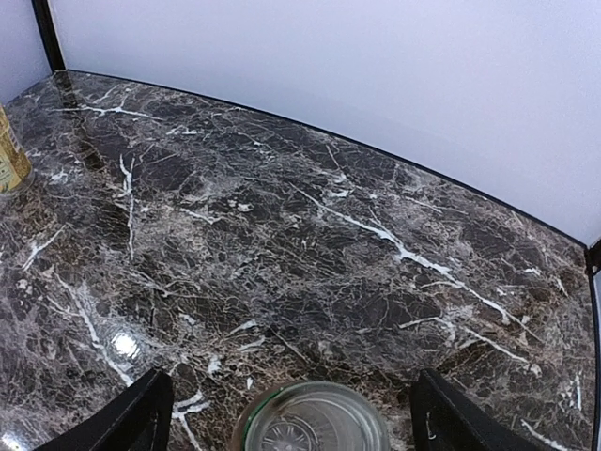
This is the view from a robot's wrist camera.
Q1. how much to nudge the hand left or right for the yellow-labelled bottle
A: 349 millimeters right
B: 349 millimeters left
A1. B

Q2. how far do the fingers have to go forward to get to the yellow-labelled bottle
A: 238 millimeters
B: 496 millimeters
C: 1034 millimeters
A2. A

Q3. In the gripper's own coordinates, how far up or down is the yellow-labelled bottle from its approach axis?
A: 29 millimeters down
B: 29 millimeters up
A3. B

